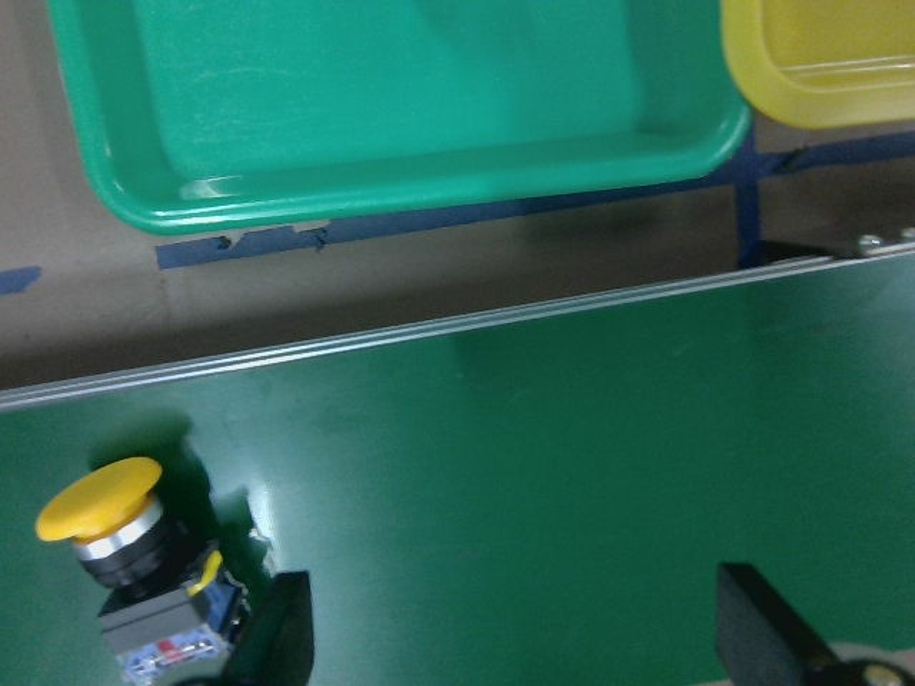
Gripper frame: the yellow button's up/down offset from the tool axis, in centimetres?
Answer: up 0.4 cm
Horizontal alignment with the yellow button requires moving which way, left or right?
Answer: left
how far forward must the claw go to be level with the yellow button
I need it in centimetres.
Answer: approximately 4.8 cm
